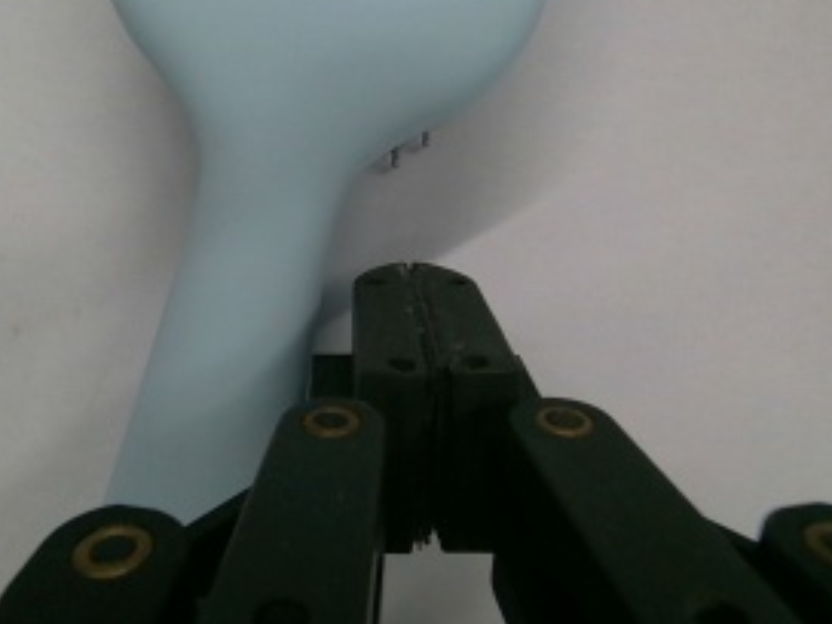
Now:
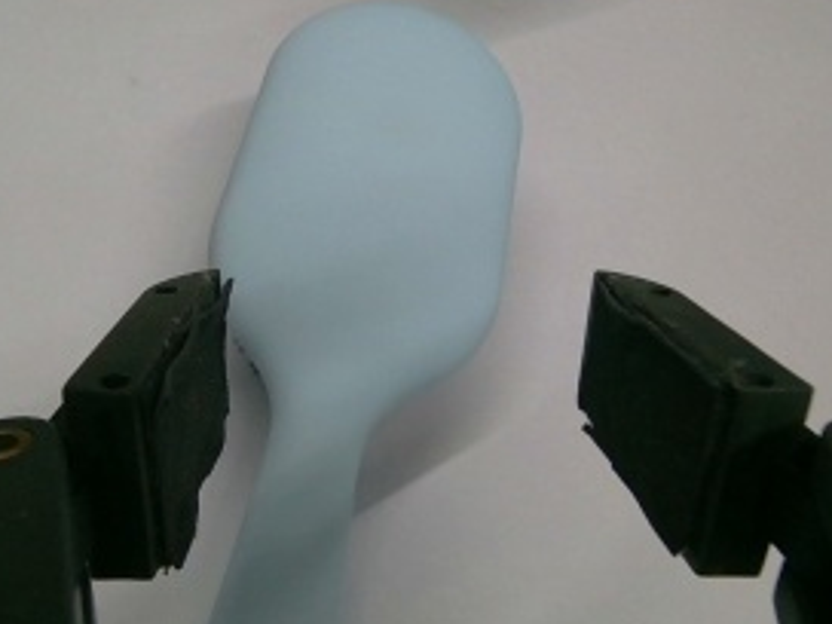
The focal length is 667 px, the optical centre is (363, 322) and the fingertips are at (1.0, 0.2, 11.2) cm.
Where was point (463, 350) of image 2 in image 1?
[480, 75]
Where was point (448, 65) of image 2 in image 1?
out of view
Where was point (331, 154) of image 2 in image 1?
out of view
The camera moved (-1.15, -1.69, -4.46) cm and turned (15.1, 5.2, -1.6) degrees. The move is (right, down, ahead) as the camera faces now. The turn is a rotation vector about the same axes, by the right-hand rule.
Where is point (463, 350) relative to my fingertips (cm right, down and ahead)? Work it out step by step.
Same point in image 1: (480, 75)
Lens distortion: small
Corrected for the turn = (480, 75) rotated by (-15.1, -5.2, 1.6) degrees = (417, 265)
Disparity in y = 265 - 350 = -85 px
Pixels from centre = 265 - 322 = -57 px
Depth = (focal length × move down - pixels from centre × move ahead) / disparity = (667 × (-1.69) - (-57) × (-4.46)) / (-85) = (-1127.23 - 254.22) / (-85) = -1381.45 / (-85) = 16.3 cm
Right of the camera = (x - centre x) × depth / focal length = (463 - 363) × 16.3 / 667 = 2.4 cm
Down from the camera = (y - centre y) × depth / focal length = (350 - 322) × 16.3 / 667 = 0.7 cm
Offset = (right, down, depth) - fingertips = (2.4, 0.7, 16.3) - (1.0, 0.2, 11.2) = (1.4, 0.5, 5.1) cm
Between the fingers? no
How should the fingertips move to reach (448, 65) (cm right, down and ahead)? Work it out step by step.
Same point in image 1: out of view, so can't triangulate
Depth ≈ 18.5 cm
Right of the camera = (x - centre x) × depth / focal length = (448 - 363) × 18.5 / 667 = 2.4 cm
Down from the camera = (y - centre y) × depth / focal length = (65 - 322) × 18.5 / 667 = -7.1 cm
Offset = (right, down, depth) - fingertips = (2.4, -7.1, 18.5) - (1.0, 0.2, 11.2) = (1.4, -7.3, 7.3) cm
Between the fingers? no
